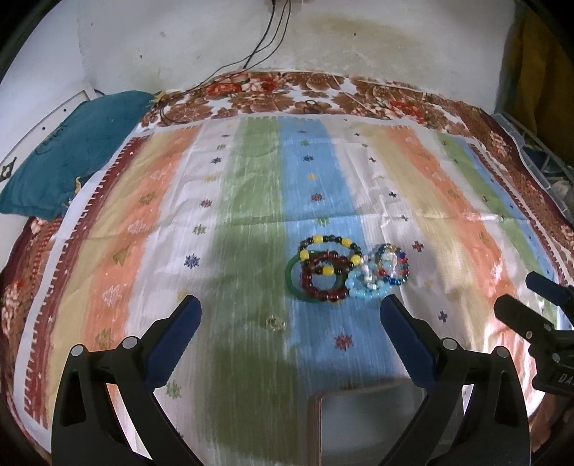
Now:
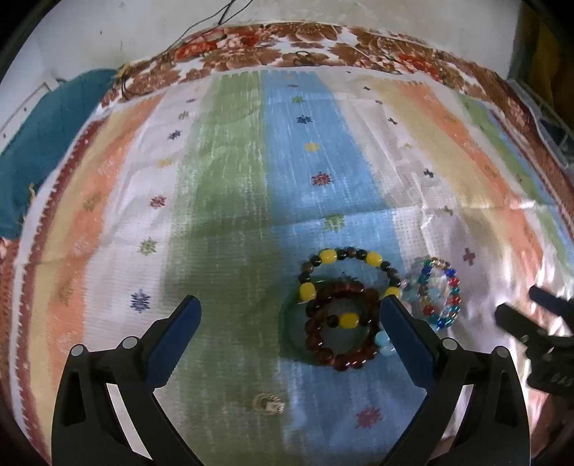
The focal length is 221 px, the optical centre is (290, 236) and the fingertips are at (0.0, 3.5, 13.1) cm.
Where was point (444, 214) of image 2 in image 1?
[400, 220]
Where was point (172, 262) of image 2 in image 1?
[217, 239]
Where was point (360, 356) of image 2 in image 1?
[335, 293]
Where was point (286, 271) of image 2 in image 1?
[291, 246]
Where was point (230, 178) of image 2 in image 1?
[257, 193]
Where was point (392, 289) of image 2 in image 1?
[355, 256]
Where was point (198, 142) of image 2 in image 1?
[234, 167]
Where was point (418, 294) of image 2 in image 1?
[375, 263]
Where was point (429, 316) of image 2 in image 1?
[382, 276]
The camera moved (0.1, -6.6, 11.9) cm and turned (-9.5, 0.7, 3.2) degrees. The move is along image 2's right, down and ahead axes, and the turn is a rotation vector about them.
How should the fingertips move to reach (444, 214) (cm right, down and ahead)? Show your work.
In image 1: (400, 220)
Lens distortion: too large to triangulate
Depth: about 20.2 cm
Right of the camera: about 17.1 cm
Down from the camera: about -2.5 cm
From the fingertips = (right, down, depth) - fingertips = (17.1, -2.5, 20.2) - (0.0, 3.5, 13.1) = (17.1, -6.0, 7.1) cm
Between the fingers? no
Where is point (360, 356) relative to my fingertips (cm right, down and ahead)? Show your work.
In image 1: (335, 293)
Lens distortion: too large to triangulate
Depth: about 14.0 cm
Right of the camera: about 5.2 cm
Down from the camera: about 8.8 cm
From the fingertips = (right, down, depth) - fingertips = (5.2, 8.8, 14.0) - (0.0, 3.5, 13.1) = (5.2, 5.3, 0.9) cm
Between the fingers? no
